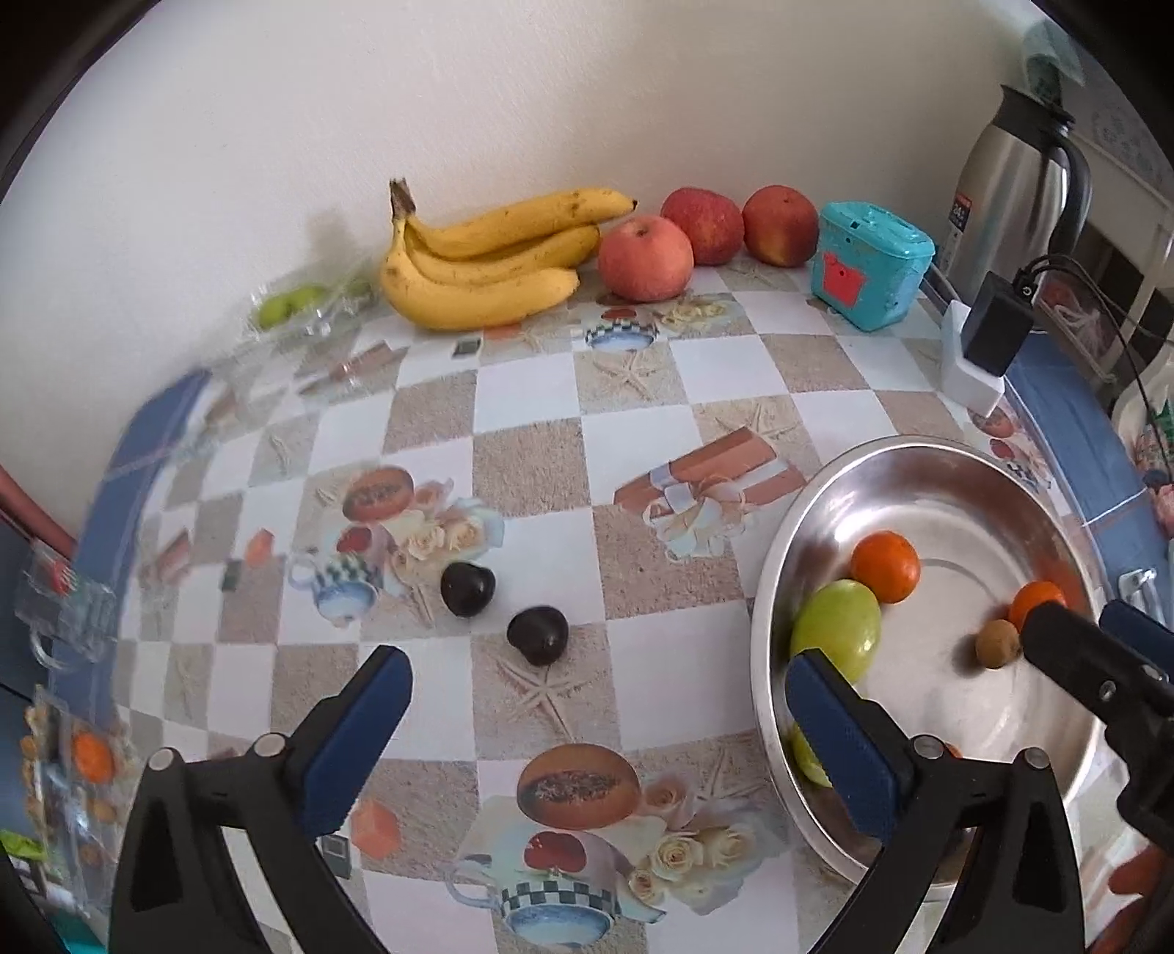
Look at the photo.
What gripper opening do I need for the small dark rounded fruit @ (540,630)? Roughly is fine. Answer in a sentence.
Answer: A gripper closing on the small dark rounded fruit @ (540,630) needs an opening of about 0.03 m.
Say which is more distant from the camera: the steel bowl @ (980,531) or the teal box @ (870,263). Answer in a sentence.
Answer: Measured from the camera, the farther of the steel bowl @ (980,531) and the teal box @ (870,263) is the teal box.
